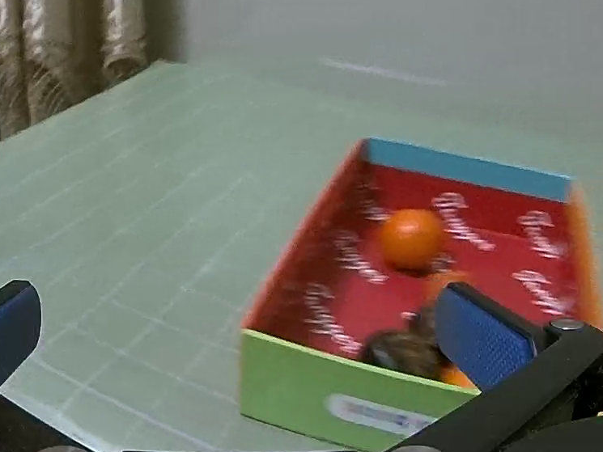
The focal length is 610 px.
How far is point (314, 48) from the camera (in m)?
0.766
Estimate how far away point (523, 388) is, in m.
0.074
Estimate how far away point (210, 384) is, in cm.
29.3
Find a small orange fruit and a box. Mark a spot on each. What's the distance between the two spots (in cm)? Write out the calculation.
Small orange fruit: at (409, 234), depth ≈ 37.2 cm
Box: at (516, 230), depth ≈ 42.4 cm
Difference in the image plane ≈ 10.3 cm
Depth difference = 42.4 - 37.2 = 5.2 cm
Total distance = √(difference in the image plane² + depth difference²) = √(10.3² + 5.2²) = 11.5 cm
